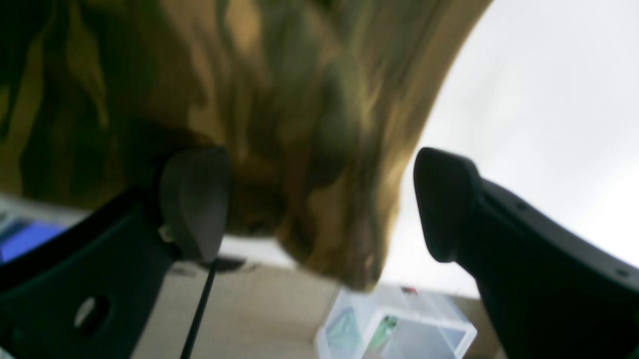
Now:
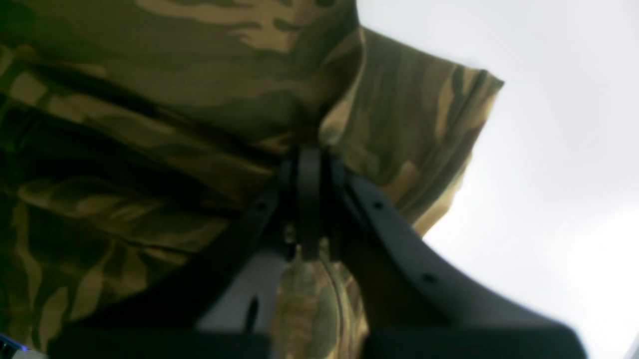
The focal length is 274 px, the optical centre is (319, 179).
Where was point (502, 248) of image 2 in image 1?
[559, 115]
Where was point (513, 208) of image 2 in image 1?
[575, 58]
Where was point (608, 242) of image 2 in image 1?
out of view
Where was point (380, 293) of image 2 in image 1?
on the gripper
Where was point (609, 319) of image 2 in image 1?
out of view
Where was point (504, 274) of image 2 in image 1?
[558, 153]
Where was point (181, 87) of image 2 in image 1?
out of view
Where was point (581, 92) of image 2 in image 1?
out of view
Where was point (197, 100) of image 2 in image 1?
out of view
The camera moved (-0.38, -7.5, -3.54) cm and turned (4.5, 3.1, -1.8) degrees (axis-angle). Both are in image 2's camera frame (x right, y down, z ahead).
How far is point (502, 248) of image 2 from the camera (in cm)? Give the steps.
Match in image 1: (559, 115)
Lens distortion: small
Without the rotation = (559, 115) rotated by (-4.5, -3.1, 1.8) degrees = (532, 146)
Shift in y = 146 − 248 = -102 px
Pixels from centre = 146 − 179 = -33 px
Depth = (focal length × move down − pixels from centre × move ahead) ÷ shift = (274 × (-7.5) − (-33) × (-3.54)) ÷ (-102) = (-2055 − 116.82) ÷ (-102) = -2171.82 ÷ (-102) = 21.3 cm
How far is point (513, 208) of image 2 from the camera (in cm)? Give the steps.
Match in image 1: (575, 58)
Lens distortion: small
Without the rotation = (575, 58) rotated by (-4.5, -3.1, 1.8) degrees = (545, 95)
Shift in y = 95 − 208 = -113 px
Pixels from centre = 95 − 179 = -84 px
Depth = (focal length × move down − pixels from centre × move ahead) ÷ shift = (274 × (-7.5) − (-84) × (-3.54)) ÷ (-113) = (-2055 − 297.36) ÷ (-113) = -2352.36 ÷ (-113) = 20.8 cm
